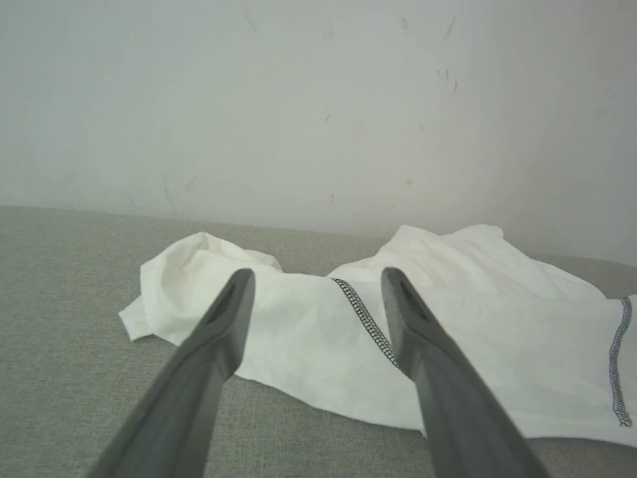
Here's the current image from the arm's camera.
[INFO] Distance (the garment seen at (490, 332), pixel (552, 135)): 439 millimeters
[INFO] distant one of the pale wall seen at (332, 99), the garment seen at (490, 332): The pale wall
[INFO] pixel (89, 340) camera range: 215 millimeters
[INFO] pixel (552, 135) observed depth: 516 millimeters
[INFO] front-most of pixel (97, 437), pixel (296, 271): Pixel (97, 437)
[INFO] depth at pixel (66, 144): 472 millimeters
